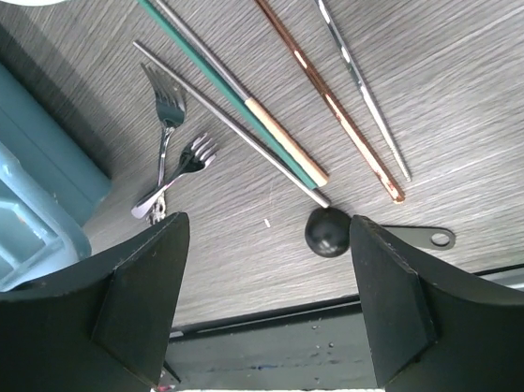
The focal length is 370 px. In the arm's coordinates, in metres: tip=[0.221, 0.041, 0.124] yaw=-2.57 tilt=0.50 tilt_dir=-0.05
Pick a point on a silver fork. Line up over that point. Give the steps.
Silver fork: at (170, 100)
Where the gripper would land: (340, 116)
Gap right in the image ≈ -0.130 m
Gap up in the image ≈ -0.010 m, ignoring height (the point only appears above the landing spot because of the viewpoint)
Image right, in the arm's axes = (cos(yaw), sin(yaw)) = (cos(-2.57), sin(-2.57)) = (-0.841, -0.541)
Image up, in the arm's axes = (-sin(yaw), cos(yaw)) = (0.541, -0.841)
Move = gap right × image right + gap up × image up = -0.130 × (-0.841, -0.541) + (-0.010) × (0.541, -0.841) = (0.104, 0.079) m
Target = tip + move = (0.221, 0.041) + (0.104, 0.079) = (0.325, 0.120) m
Length of the move = √(0.104² + 0.079²) = 0.131 m
Lined up to begin with (within 0.02 m)? 0.131 ≥ 0.02, so no
